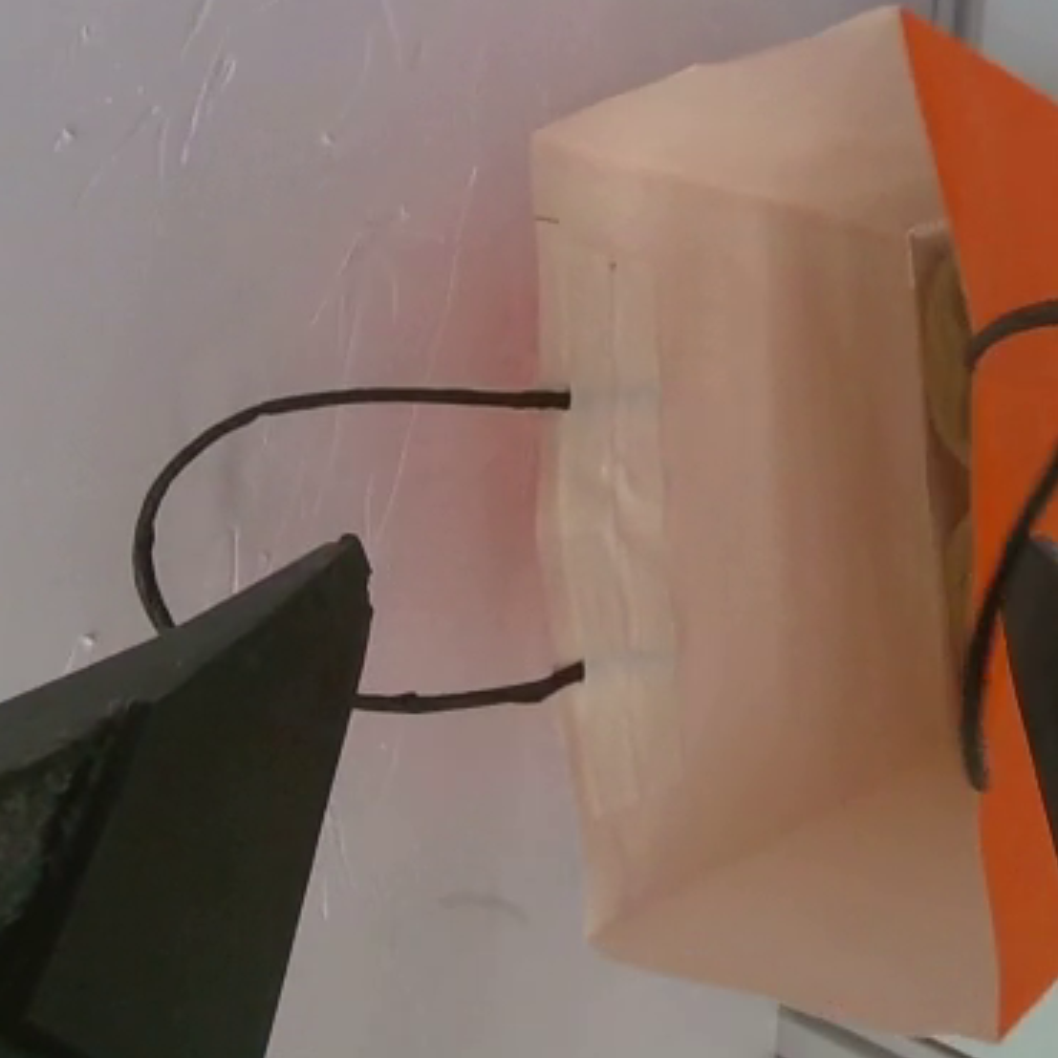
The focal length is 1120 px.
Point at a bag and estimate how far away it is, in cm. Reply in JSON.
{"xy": [758, 219], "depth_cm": 35.3}
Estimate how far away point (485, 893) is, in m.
0.383
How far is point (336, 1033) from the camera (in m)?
0.339
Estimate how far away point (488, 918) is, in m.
0.384
